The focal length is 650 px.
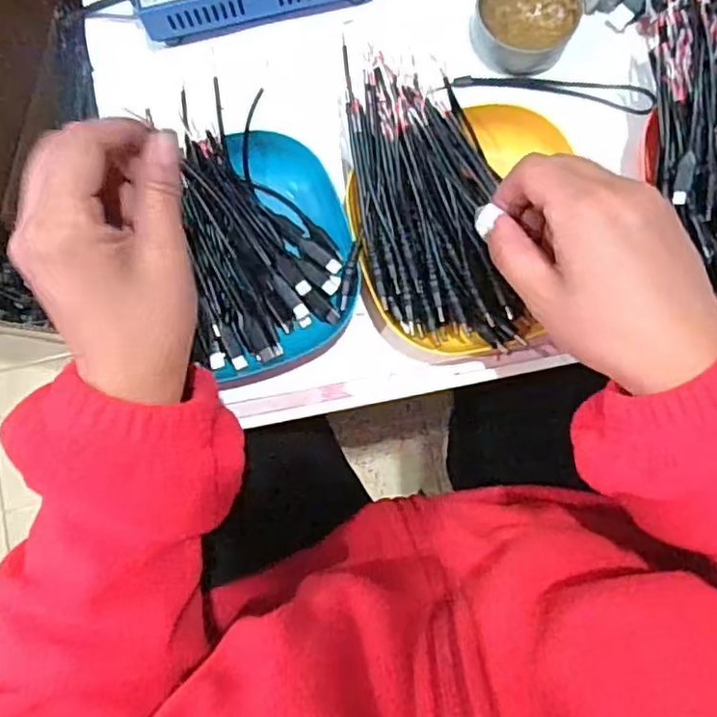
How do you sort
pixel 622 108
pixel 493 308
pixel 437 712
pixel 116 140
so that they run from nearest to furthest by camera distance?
pixel 437 712
pixel 116 140
pixel 493 308
pixel 622 108

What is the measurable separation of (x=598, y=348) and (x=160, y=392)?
0.192 m

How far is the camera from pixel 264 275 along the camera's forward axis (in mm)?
386

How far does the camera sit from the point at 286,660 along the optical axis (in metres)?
0.264

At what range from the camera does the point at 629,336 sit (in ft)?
0.908

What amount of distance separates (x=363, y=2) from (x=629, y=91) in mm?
181

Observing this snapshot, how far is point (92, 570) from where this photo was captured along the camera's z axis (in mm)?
275

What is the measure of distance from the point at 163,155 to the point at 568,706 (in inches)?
10.31

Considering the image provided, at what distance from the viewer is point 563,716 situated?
0.226 metres

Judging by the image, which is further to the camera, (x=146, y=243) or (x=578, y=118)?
(x=578, y=118)

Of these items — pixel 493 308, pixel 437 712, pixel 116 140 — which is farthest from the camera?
pixel 493 308

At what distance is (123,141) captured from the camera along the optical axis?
270mm

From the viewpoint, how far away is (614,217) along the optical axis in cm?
27.0

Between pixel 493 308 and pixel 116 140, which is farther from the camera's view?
pixel 493 308

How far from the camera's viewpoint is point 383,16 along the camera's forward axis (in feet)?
1.356

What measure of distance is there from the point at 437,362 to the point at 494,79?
0.184 metres

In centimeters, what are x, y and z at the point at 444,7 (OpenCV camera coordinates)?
(5.7, -23.2, 41.4)

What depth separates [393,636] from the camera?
0.280 m

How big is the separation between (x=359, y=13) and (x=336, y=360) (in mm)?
230

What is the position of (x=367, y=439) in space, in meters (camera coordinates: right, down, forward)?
(0.012, 0.111, 0.911)

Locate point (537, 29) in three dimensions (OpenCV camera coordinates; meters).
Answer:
(0.113, -0.209, 0.399)

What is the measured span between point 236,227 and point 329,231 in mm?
56

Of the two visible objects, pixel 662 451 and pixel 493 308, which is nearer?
pixel 662 451
